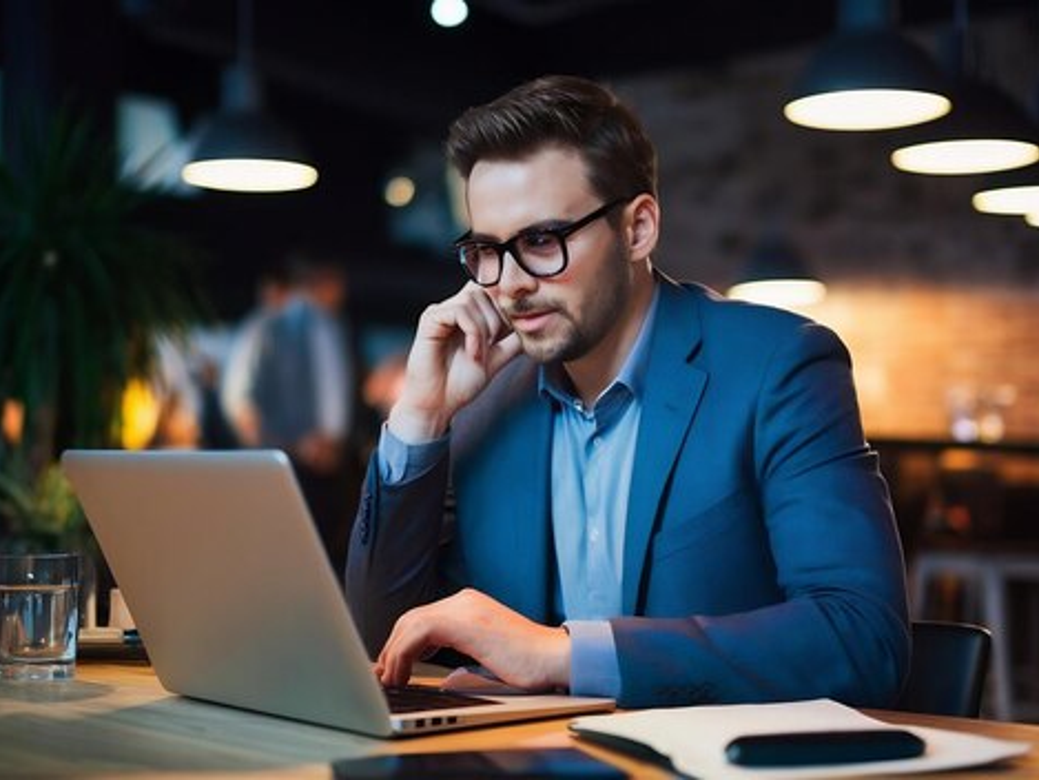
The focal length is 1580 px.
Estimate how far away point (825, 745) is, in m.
1.207
